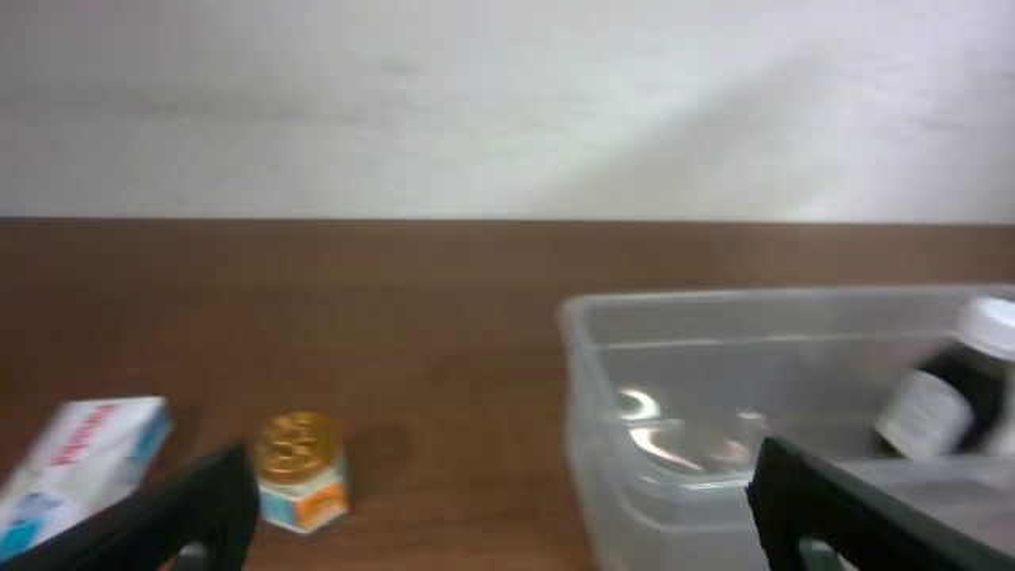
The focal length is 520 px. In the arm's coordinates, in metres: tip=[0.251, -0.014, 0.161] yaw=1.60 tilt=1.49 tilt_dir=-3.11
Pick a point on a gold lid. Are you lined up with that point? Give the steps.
Gold lid: at (297, 444)
Going straight down, the gripper lands: below the image
Error right in the image ≈ -0.098 m
Error up in the image ≈ 0.113 m
Image right, in the arm's axes = (cos(yaw), sin(yaw)) = (cos(1.60), sin(1.60)) = (-0.029, 1.000)
Image up, in the arm's axes = (-sin(yaw), cos(yaw)) = (-1.000, -0.029)
Move = error right · image right + error up · image up = -0.098 · (-0.029, 1.000) + 0.113 · (-1.000, -0.029) = (-0.110, -0.101) m
Target = tip + move = (0.251, -0.014) + (-0.110, -0.101) = (0.141, -0.115) m
Length of the move = √((-0.110)² + (-0.101)²) = 0.149 m
Lined up (within 0.02 m)? 0.149 ≥ 0.02, so no
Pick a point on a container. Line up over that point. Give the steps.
Container: at (709, 370)
Going straight down, the gripper lands: below the image
Error right in the image ≈ 0.135 m
Error up in the image ≈ 0.192 m
Image right, in the arm's axes = (cos(yaw), sin(yaw)) = (cos(1.60), sin(1.60)) = (-0.029, 1.000)
Image up, in the arm's axes = (-sin(yaw), cos(yaw)) = (-1.000, -0.029)
Move = error right · image right + error up · image up = 0.135 · (-0.029, 1.000) + 0.192 · (-1.000, -0.029) = (-0.196, 0.129) m
Target = tip + move = (0.251, -0.014) + (-0.196, 0.129) = (0.055, 0.115) m
Length of the move = √((-0.196)² + 0.129²) = 0.235 m
Lined up already (within 0.02 m)? 0.235 ≥ 0.02, so no
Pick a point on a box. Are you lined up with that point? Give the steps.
Box: at (83, 468)
Going straight down, the gripper lands: below the image
Error right in the image ≈ -0.204 m
Error up in the image ≈ 0.106 m
Image right, in the arm's axes = (cos(yaw), sin(yaw)) = (cos(1.60), sin(1.60)) = (-0.029, 1.000)
Image up, in the arm's axes = (-sin(yaw), cos(yaw)) = (-1.000, -0.029)
Move = error right · image right + error up · image up = -0.204 · (-0.029, 1.000) + 0.106 · (-1.000, -0.029) = (-0.100, -0.207) m
Target = tip + move = (0.251, -0.014) + (-0.100, -0.207) = (0.151, -0.221) m
Length of the move = √((-0.100)² + (-0.207)²) = 0.230 m
Lined up (within 0.02 m)? 0.230 ≥ 0.02, so no
